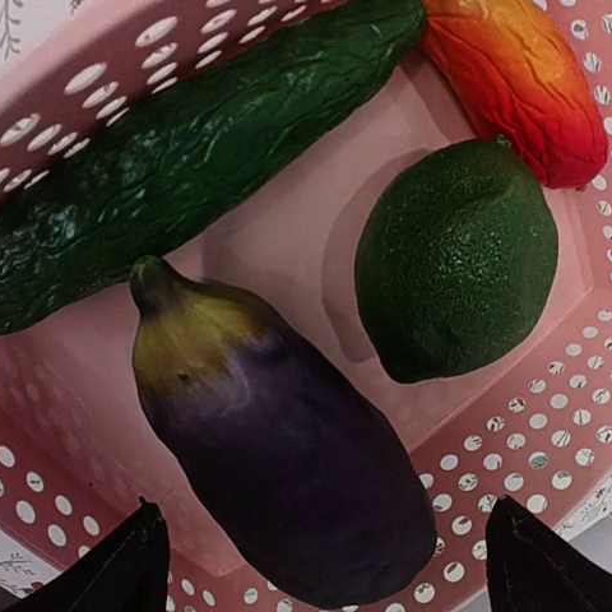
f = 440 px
Q: which way does the purple eggplant need to move to get to the cucumber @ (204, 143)? left or right?
A: left
Q: Compared to the purple eggplant, which way vertically is the cucumber in the image, down or up?
A: up
